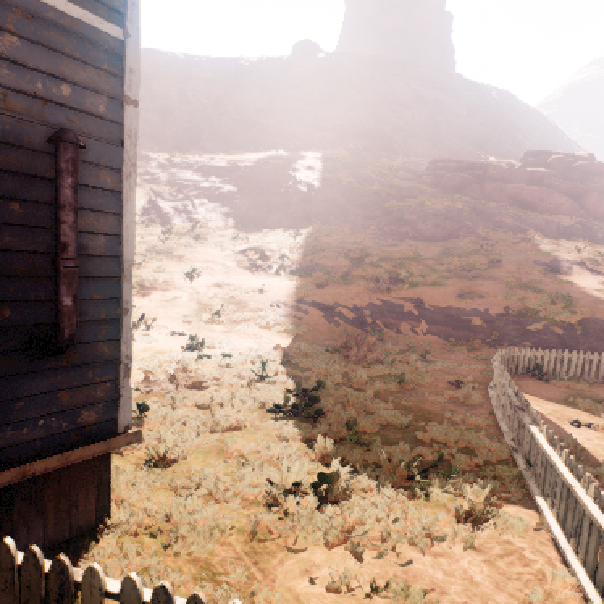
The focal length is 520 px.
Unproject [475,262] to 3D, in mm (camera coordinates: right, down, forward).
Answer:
(9800, -2152, 28440)

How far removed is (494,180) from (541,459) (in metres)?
40.7

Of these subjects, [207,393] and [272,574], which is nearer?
[272,574]

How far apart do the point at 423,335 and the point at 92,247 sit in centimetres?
1747

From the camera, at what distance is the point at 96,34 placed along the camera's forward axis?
511 cm

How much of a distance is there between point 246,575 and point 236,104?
63.7 m

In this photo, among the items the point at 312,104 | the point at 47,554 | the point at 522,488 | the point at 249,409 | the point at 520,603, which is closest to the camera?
the point at 520,603

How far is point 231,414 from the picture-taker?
977 centimetres

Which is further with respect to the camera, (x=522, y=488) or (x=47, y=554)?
(x=522, y=488)

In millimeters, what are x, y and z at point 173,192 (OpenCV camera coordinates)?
(-10421, -8839, 44753)

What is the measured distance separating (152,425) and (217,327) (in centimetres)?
1089

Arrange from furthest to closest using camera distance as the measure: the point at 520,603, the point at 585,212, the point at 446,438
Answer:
the point at 585,212 → the point at 446,438 → the point at 520,603

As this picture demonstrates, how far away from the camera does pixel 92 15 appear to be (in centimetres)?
506

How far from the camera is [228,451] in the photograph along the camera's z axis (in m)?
8.13

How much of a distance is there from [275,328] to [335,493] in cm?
1407

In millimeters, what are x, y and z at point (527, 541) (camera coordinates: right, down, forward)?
(2666, 2840, 5700)

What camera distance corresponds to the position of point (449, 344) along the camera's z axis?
20264 mm

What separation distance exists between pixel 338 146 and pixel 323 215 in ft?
67.3

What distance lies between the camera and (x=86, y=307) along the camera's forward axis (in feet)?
17.3

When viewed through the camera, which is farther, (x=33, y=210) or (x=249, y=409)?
(x=249, y=409)

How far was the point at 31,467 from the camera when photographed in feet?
15.8

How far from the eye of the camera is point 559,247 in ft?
104

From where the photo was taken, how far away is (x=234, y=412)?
32.4 feet
